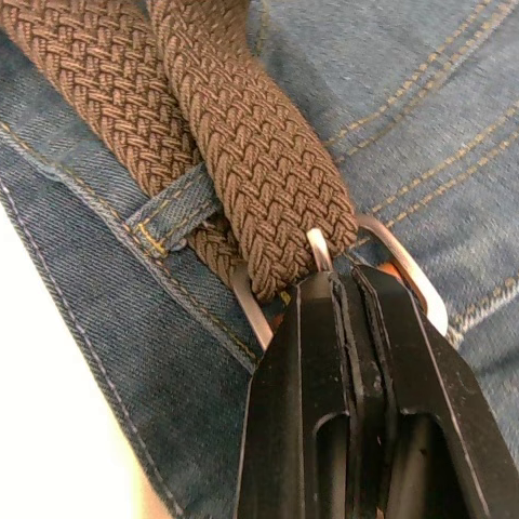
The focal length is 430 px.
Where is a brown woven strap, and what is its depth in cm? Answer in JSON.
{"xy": [279, 188], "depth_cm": 9.7}
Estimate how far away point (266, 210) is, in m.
0.096
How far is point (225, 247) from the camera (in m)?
0.109
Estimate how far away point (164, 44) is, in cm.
10.6
